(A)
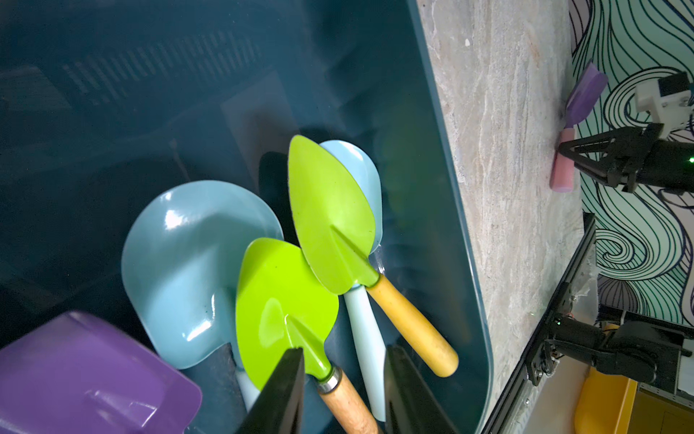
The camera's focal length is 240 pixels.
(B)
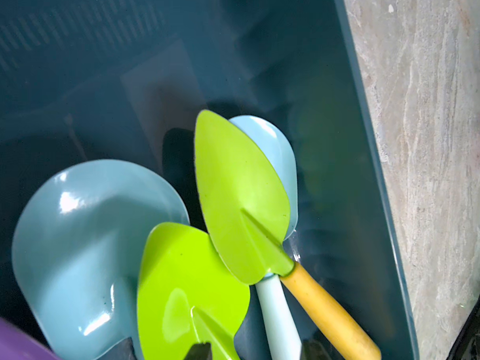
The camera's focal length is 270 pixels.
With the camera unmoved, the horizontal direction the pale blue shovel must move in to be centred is right.
